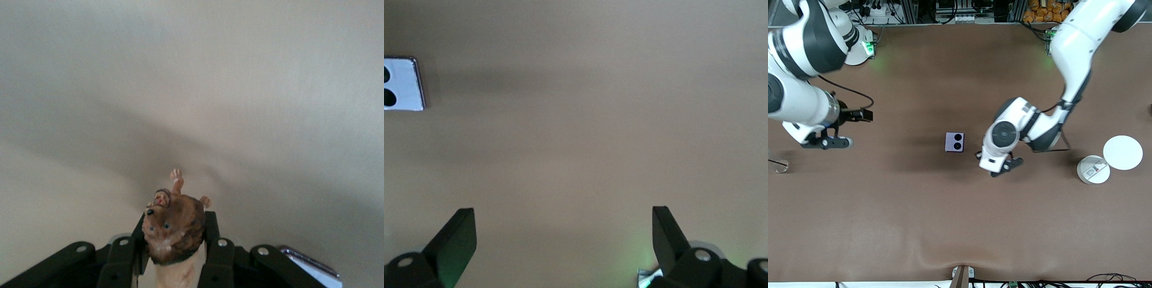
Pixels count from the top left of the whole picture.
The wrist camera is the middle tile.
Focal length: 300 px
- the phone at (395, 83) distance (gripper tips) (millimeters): 407
